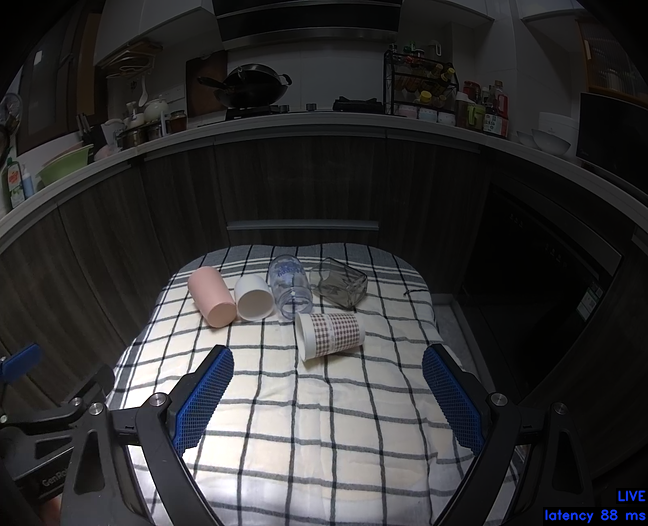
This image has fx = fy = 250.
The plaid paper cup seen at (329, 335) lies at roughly 339mm from the camera.
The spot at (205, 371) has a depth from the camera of 86mm.
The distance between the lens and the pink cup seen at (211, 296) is 393mm.
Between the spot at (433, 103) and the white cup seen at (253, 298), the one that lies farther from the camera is the spot at (433, 103).
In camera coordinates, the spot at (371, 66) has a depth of 942mm.
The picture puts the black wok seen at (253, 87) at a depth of 737mm.
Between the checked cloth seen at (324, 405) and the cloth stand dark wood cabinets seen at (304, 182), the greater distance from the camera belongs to the cloth stand dark wood cabinets.
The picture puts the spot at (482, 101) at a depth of 716mm.
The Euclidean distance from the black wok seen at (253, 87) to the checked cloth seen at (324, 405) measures 1056mm.
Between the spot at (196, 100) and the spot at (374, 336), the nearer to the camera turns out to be the spot at (374, 336).
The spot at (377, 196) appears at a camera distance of 834mm.
